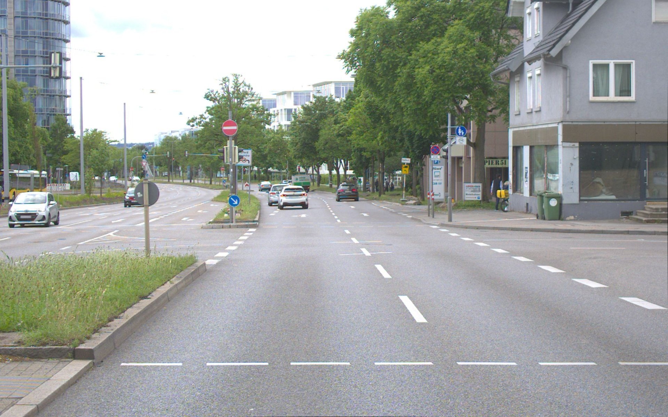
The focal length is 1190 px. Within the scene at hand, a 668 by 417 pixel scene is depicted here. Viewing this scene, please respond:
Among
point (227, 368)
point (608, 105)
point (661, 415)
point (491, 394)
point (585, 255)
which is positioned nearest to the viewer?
point (661, 415)

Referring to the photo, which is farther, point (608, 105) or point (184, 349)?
point (608, 105)

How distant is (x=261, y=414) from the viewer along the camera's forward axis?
8.02 metres

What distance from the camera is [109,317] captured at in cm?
1136

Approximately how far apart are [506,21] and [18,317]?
4993cm

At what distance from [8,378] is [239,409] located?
2.02 meters

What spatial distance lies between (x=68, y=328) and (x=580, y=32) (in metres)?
35.3

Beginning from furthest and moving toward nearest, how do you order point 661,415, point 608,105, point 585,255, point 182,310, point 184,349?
point 608,105 → point 585,255 → point 182,310 → point 184,349 → point 661,415

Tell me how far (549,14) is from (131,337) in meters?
39.5

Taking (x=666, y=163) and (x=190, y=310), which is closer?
(x=190, y=310)

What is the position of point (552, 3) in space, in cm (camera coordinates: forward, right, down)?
(4731, 875, -793)

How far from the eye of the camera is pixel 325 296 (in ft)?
52.6

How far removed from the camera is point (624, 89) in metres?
43.6

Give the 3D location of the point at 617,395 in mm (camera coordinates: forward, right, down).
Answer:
(8851, 2117, 1412)

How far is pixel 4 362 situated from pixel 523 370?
4.27m

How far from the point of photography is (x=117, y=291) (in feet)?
44.1

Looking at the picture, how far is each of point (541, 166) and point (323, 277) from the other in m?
32.4

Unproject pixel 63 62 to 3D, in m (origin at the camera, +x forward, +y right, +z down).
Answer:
(41.98, -9.46, -4.97)

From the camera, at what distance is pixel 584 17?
44.7 m

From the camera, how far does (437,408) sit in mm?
8238

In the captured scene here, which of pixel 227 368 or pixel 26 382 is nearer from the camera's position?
pixel 26 382

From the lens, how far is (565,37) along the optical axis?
44465 mm

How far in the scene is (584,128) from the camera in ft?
143
